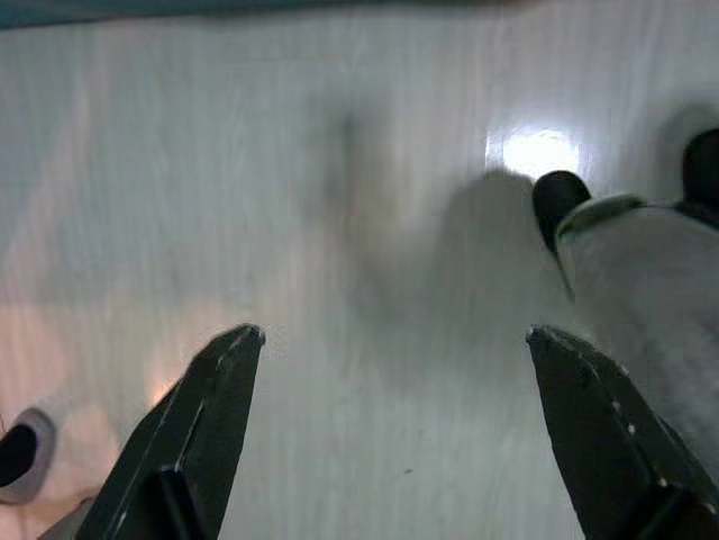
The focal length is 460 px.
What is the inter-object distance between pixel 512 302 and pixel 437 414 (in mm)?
197

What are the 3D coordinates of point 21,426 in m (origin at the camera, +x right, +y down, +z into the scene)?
(-0.620, 0.287, 0.840)

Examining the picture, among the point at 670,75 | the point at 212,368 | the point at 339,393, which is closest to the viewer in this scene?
the point at 212,368

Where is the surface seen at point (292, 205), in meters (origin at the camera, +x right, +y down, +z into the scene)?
(-0.096, -0.088, 0.638)

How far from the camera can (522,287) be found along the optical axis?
590 millimetres

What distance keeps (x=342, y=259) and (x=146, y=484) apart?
57.5cm

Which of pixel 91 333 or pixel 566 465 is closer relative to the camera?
pixel 566 465

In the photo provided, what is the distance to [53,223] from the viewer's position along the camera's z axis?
2.540ft

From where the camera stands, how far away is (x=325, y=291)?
2.153 ft

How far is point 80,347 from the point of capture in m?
0.809

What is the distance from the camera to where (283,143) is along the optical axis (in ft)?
2.038

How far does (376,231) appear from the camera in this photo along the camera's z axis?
617 millimetres

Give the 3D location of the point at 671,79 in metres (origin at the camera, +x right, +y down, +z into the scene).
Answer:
(0.338, -0.208, 0.504)

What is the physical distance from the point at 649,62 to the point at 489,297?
12.56 inches

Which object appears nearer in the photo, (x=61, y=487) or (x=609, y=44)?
(x=609, y=44)

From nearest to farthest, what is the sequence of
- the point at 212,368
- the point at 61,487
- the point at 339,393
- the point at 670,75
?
the point at 212,368, the point at 670,75, the point at 339,393, the point at 61,487

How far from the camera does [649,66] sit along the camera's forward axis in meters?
0.505

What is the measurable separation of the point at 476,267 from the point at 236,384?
1.747 ft

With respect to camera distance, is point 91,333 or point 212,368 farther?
point 91,333

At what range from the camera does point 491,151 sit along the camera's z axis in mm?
562

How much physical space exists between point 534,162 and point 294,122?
0.308 meters

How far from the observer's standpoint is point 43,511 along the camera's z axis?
35.85 inches

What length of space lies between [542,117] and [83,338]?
0.801 m
